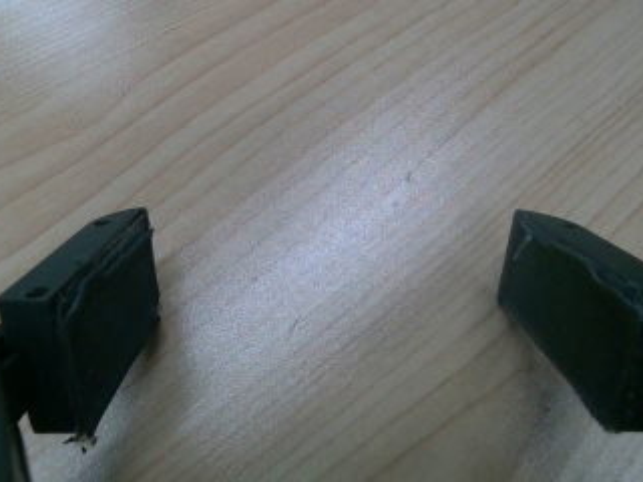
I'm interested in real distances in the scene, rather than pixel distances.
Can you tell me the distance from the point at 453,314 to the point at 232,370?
0.172ft

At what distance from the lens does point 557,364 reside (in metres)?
0.079

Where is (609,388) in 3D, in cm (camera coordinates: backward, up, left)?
(-6.6, -2.2, -4.3)

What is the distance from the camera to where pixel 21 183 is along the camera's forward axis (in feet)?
0.363

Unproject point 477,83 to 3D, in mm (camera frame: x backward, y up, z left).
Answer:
(-134, 48, -47)

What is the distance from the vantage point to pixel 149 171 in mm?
114

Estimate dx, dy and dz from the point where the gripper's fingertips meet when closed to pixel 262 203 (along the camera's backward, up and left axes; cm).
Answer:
(-0.1, 1.2, 2.0)

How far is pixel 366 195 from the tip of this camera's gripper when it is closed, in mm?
16

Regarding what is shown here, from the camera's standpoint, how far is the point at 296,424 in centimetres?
9.1

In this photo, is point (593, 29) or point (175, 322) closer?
point (175, 322)

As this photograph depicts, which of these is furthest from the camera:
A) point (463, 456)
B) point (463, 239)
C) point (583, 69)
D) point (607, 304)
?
point (583, 69)

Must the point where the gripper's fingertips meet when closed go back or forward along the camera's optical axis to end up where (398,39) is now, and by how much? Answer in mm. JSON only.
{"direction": "forward", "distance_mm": 28}

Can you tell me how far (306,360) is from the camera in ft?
0.318

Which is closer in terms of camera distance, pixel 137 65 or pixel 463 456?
pixel 463 456

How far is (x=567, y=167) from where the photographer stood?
123 mm

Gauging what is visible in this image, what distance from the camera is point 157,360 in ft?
0.311

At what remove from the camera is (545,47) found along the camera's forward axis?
14.2 centimetres

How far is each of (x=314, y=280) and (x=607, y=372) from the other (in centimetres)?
6.0

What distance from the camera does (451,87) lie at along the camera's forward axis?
0.436ft

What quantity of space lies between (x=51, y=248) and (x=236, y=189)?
0.047 meters

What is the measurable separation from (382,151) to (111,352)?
0.084 metres

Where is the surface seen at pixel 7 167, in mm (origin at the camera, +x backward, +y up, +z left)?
(-112, 20, 84)

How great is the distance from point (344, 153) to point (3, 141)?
0.309 feet

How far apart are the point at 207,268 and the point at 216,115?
47 mm

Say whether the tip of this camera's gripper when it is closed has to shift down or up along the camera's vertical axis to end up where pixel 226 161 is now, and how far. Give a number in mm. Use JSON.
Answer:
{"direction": "up", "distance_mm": 24}

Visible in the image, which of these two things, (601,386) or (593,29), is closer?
(601,386)

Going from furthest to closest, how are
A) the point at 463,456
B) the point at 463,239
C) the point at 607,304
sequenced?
the point at 463,239, the point at 463,456, the point at 607,304
